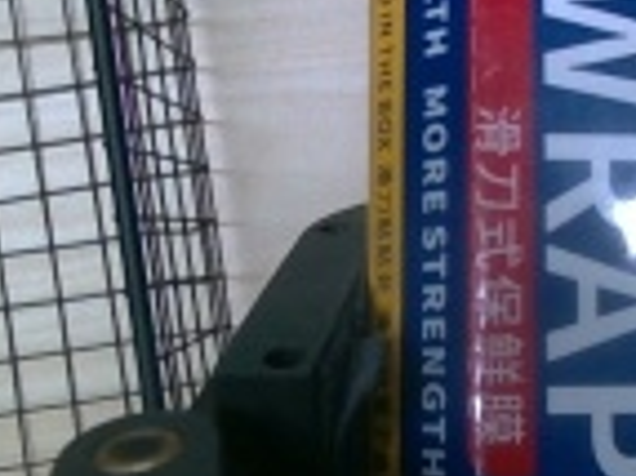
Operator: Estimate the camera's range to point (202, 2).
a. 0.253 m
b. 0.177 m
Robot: a.
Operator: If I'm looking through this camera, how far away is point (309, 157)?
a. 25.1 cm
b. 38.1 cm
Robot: a.
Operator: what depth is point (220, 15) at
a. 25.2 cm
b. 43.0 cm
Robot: a.
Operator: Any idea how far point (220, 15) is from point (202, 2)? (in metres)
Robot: 0.005 m
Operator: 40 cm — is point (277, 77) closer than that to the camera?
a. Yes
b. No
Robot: a.
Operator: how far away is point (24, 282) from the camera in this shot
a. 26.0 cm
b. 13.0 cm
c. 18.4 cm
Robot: a.
